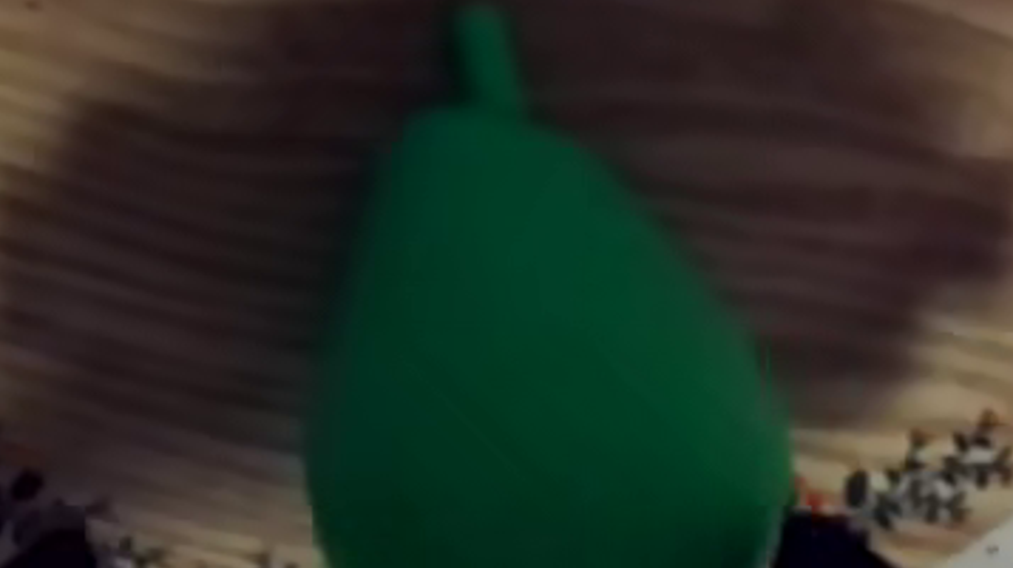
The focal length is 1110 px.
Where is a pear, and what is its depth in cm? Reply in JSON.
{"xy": [532, 404], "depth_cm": 12.6}
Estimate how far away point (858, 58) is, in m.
0.156
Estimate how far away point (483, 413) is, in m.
0.127
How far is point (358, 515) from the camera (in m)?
0.135
